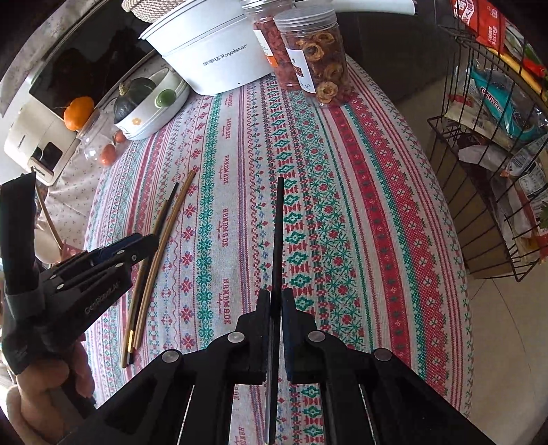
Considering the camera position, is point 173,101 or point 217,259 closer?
point 217,259

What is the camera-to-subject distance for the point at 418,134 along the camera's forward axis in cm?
46.9

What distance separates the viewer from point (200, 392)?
0.042 metres

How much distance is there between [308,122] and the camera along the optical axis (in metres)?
0.216

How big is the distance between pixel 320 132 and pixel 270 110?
8.2 centimetres

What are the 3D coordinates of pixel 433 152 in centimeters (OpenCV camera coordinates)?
(29.2, -13.7, 29.9)

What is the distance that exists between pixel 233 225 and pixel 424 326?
0.596 feet

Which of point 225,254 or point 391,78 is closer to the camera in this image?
point 225,254

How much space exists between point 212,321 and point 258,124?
0.222 m

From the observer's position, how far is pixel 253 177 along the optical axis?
213 mm

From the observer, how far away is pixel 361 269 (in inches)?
5.67

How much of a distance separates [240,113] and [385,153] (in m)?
0.192

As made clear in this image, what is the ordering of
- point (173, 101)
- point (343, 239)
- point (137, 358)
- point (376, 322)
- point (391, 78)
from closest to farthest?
point (376, 322)
point (343, 239)
point (137, 358)
point (173, 101)
point (391, 78)

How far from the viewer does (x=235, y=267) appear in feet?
0.597

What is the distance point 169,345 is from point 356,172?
24.9cm

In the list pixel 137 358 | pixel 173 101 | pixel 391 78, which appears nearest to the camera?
pixel 137 358

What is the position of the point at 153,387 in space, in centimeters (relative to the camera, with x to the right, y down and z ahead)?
(-3.8, 4.9, 4.3)

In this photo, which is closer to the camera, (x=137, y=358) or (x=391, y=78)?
(x=137, y=358)

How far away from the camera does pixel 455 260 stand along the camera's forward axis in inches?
4.64

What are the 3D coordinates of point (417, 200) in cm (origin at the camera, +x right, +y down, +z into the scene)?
(11.4, -2.0, 14.3)

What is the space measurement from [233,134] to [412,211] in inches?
8.55

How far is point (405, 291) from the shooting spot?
12.4 cm

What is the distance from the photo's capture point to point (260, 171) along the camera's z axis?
0.213 meters
